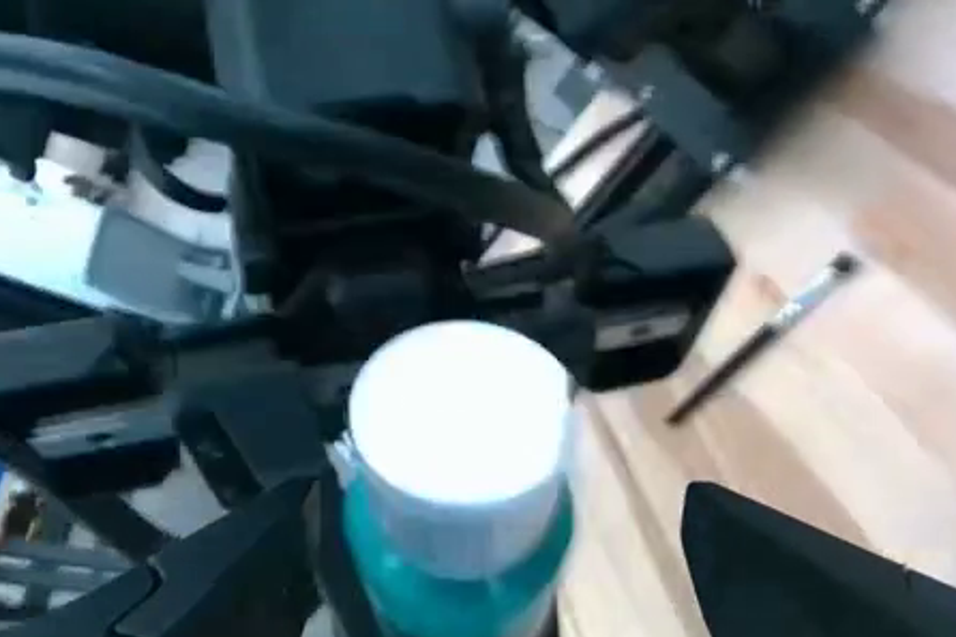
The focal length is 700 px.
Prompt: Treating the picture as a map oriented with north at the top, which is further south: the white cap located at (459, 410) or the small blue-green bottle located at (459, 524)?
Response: the small blue-green bottle

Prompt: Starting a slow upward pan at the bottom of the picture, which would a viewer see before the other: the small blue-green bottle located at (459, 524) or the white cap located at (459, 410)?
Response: the small blue-green bottle

